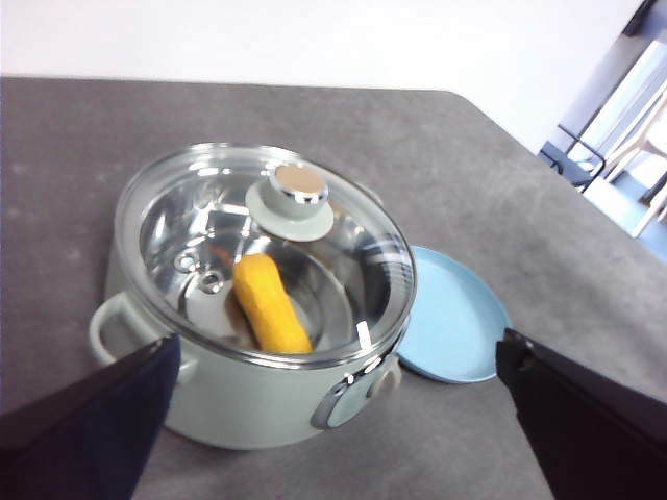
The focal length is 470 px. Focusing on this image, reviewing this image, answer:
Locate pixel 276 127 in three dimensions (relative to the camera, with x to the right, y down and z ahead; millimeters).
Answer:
(-105, -200, 768)

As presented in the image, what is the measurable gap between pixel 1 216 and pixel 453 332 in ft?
1.617

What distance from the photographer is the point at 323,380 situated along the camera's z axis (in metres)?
0.318

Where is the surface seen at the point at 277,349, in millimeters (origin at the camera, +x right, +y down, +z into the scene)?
(-51, 79, 378)

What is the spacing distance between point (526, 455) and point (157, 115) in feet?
2.080

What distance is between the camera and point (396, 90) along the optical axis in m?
1.054

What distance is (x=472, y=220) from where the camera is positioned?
30.07 inches

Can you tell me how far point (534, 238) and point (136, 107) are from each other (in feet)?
2.124

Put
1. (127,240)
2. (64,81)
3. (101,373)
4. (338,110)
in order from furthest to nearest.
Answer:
(338,110) > (64,81) > (127,240) > (101,373)

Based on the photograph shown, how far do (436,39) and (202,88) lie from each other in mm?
522

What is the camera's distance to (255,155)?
1.456 feet

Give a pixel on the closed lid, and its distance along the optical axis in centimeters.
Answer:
(289,201), 33.4 centimeters

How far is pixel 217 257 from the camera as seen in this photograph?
445mm

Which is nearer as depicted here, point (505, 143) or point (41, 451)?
point (41, 451)

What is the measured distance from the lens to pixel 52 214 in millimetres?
494

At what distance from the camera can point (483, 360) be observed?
533 millimetres

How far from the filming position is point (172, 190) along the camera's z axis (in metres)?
0.390

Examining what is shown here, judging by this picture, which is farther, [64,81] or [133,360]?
[64,81]
